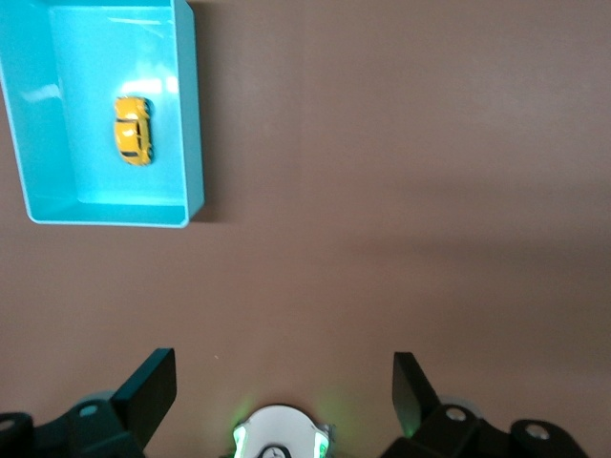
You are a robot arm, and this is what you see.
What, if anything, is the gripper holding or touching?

The gripper is not holding or touching any object.

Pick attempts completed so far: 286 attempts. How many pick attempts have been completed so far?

286 attempts.

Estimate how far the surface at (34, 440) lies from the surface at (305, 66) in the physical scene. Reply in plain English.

55.7 cm

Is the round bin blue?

It is blue, but rectangular rather than round.

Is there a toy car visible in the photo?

Yes, a toy car is visible.

